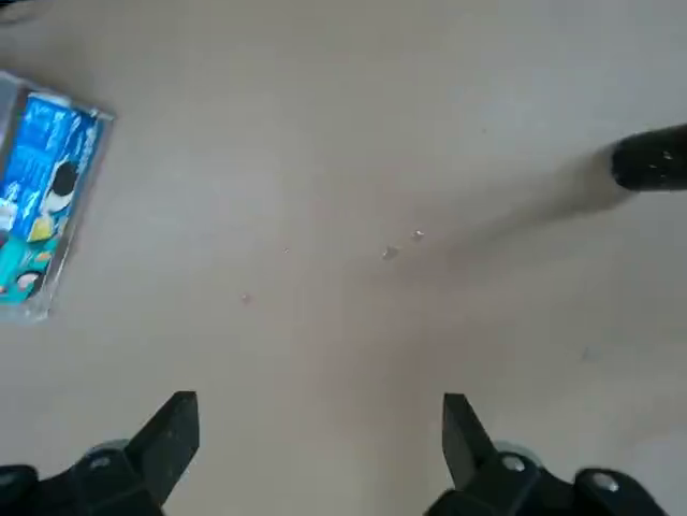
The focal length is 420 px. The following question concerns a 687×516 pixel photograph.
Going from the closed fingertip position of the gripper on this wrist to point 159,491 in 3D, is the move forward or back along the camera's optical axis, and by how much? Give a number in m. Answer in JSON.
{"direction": "back", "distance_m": 0.045}

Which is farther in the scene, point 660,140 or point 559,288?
point 559,288

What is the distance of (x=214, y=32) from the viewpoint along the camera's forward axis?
1.863 ft

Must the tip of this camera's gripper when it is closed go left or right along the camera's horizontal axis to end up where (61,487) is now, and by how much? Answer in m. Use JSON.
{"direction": "left", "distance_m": 0.058}

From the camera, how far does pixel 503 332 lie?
2.155ft

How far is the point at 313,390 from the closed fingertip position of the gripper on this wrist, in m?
0.521

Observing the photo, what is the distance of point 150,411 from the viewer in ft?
2.115

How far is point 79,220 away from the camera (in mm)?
596

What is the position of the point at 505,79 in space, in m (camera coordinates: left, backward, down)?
(-0.231, -0.599, -0.267)

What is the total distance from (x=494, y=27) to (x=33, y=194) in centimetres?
65.9

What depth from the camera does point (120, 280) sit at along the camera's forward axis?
612 millimetres

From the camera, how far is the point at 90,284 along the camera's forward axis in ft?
2.002

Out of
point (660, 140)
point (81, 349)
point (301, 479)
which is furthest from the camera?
point (301, 479)

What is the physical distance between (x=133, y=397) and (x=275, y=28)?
1.913 ft

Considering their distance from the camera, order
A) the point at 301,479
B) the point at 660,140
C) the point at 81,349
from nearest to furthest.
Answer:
the point at 660,140, the point at 81,349, the point at 301,479

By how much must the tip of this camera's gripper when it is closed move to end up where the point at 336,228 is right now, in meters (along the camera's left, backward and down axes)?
(0.005, -0.462, -0.103)

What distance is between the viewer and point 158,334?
62.7 cm

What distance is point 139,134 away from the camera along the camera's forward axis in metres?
0.582

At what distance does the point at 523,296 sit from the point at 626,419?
0.947ft

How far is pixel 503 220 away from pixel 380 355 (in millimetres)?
279

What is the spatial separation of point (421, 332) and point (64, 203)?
54.4cm

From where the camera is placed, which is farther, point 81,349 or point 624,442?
point 624,442

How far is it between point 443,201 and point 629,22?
0.368 m

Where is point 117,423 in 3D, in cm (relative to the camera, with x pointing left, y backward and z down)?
(35.6, -64.5, 24.8)

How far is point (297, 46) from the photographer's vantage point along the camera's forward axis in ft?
1.892

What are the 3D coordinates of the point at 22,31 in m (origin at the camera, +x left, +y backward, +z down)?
(0.432, -0.554, -0.310)
